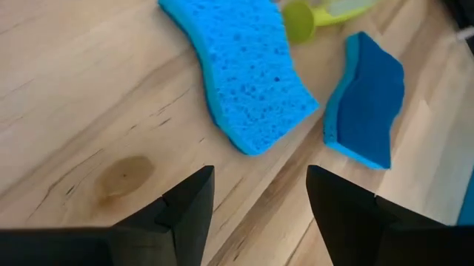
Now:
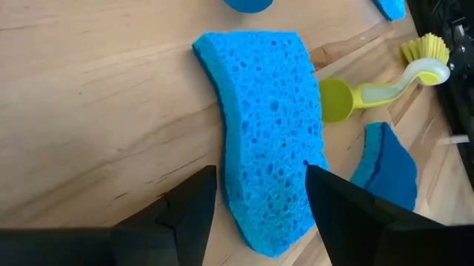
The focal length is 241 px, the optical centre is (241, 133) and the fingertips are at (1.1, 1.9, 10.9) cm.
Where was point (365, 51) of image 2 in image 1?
out of view
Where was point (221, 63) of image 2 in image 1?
[183, 10]
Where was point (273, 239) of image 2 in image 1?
[255, 140]
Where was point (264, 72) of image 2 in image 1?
[222, 9]
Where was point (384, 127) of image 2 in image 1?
[362, 36]
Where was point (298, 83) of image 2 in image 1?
[257, 12]
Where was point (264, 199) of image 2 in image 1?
[241, 111]
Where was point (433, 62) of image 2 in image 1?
out of view
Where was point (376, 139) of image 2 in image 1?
[355, 49]
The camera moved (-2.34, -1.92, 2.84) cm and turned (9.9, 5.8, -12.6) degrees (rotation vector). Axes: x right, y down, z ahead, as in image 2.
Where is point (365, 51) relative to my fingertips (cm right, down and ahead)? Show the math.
Match in image 1: out of view, so can't triangulate
Estimated depth ≈ 22.3 cm
Right of the camera ≈ 11.6 cm
Down from the camera ≈ -7.7 cm
Offset = (right, down, depth) - fingertips = (11.6, -7.7, 22.3) - (1.1, 1.9, 10.9) = (10.5, -9.6, 11.4) cm
If I closed now, would that point be between the fingertips? no
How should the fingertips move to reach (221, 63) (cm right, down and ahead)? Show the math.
Match in image 1: (183, 10)
Lens distortion: small
Corrected for the turn = (183, 10) rotated by (-9.9, -5.8, 12.6) degrees = (185, 45)
Disparity in x = 185 - 221 = -36 px
Pixels from centre = 185 - 241 = -56 px
Depth = (focal length * move right - pixels from centre * move ahead) / disparity = (241 * (-2.34) - (-56) * 2.84) / (-36) = (-563.94 - (-159.04)) / (-36) = -404.9 / (-36) = 11.2 cm
Right of the camera = (x - centre x) * depth / focal length = (221 - 241) * 11.2 / 241 = -0.9 cm
Down from the camera = (y - centre y) * depth / focal length = (63 - 133) * 11.2 / 241 = -3.3 cm
Offset = (right, down, depth) - fingertips = (-0.9, -3.3, 11.2) - (1.1, 1.9, 10.9) = (-2.0, -5.2, 0.3) cm
If I closed now, would that point be between the fingertips? no
